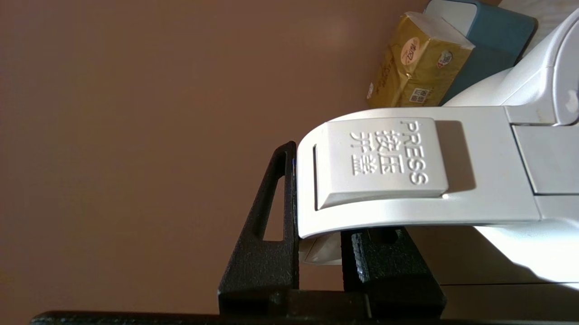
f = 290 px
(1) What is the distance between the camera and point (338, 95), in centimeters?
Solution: Roughly 50.4cm
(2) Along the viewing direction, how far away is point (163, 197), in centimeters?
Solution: Roughly 49.1cm
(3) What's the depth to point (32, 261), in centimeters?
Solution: Roughly 47.9cm
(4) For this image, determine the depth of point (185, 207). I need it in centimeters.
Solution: Roughly 50.2cm
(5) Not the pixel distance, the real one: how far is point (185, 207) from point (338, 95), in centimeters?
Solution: Roughly 32.3cm
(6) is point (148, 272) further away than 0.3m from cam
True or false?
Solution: True
